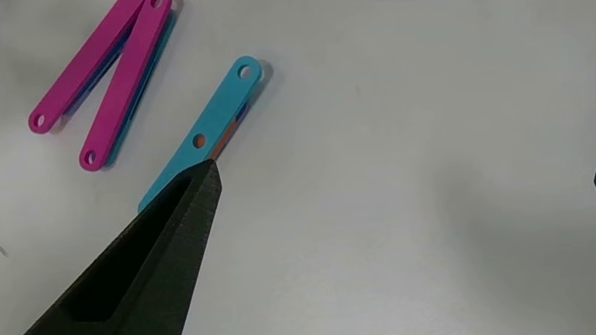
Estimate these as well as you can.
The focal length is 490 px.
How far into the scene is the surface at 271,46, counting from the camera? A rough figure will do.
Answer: 32 centimeters
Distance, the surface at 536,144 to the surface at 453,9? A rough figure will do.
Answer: 9 centimeters
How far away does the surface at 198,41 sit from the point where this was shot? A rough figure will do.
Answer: 34 centimeters
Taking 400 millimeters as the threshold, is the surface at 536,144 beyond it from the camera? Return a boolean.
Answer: false
